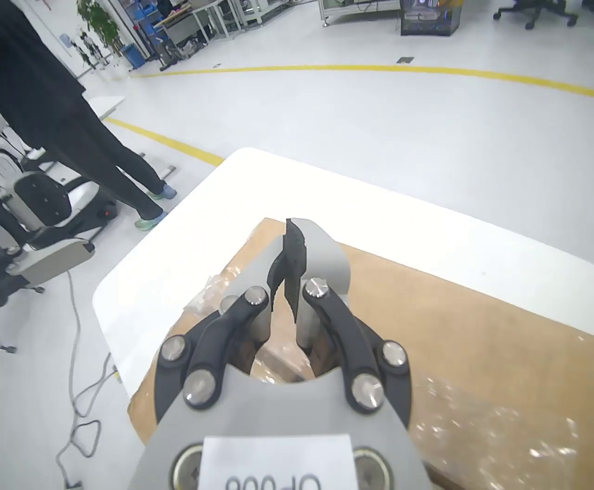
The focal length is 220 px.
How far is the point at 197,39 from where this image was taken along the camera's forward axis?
3.969 meters

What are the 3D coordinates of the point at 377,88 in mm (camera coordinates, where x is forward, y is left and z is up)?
(1663, -680, 1155)

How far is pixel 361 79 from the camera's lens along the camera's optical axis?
1789 millimetres

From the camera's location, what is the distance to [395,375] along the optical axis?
0.063m

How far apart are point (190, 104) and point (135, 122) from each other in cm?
97.8

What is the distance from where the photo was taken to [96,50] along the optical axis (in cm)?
442.9

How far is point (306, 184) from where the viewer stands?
50.4 cm

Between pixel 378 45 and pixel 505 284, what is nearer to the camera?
pixel 505 284

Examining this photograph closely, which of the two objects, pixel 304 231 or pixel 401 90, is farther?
pixel 401 90

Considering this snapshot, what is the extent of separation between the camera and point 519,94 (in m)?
1.223

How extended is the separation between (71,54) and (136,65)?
1.533 m

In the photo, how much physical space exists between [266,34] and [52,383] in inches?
180.07

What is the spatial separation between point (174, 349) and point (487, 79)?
2.197m

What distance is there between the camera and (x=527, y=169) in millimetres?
987

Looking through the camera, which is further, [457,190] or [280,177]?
[457,190]

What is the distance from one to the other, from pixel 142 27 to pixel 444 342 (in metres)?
6.288

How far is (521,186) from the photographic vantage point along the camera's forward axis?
3.138 feet

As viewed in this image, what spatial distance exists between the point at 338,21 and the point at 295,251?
3785 mm

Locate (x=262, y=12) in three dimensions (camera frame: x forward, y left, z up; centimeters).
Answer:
(347.2, 45.2, 376.0)

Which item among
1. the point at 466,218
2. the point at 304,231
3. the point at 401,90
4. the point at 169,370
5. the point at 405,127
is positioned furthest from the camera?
the point at 401,90

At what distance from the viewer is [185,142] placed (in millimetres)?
2159

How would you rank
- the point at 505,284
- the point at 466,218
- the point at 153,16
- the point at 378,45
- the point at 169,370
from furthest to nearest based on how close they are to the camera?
the point at 153,16, the point at 378,45, the point at 466,218, the point at 505,284, the point at 169,370

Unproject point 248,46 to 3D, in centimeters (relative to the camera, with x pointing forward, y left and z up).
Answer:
(317.8, 61.5, 285.5)
